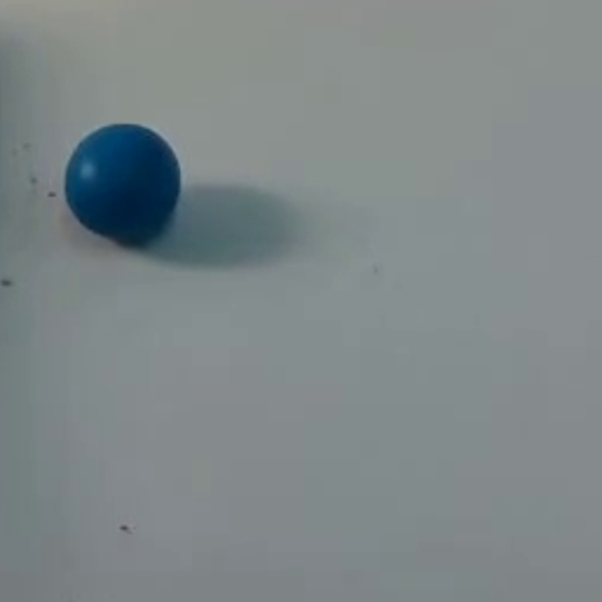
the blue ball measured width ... 42 mm
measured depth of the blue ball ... 499 mm
